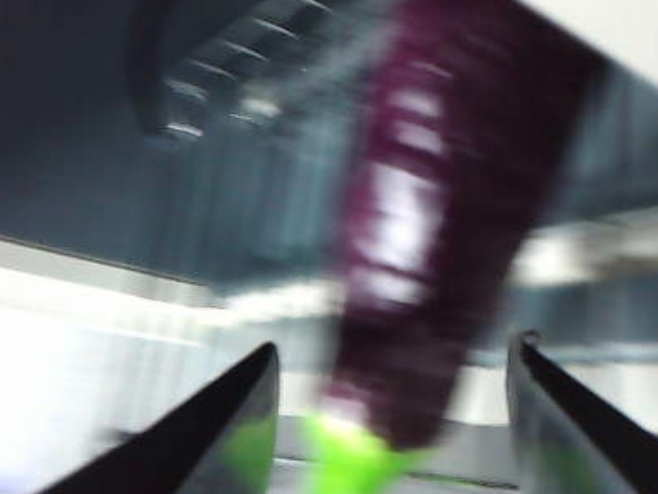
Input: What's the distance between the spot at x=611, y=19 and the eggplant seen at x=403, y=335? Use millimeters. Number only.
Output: 74
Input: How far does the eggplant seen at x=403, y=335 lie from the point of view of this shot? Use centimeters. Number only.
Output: 14.0
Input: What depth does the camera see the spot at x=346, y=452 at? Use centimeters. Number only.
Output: 14.2
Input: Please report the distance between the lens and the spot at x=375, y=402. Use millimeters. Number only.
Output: 139
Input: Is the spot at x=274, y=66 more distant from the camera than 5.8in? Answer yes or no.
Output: yes
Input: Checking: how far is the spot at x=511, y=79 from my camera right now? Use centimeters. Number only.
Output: 13.4
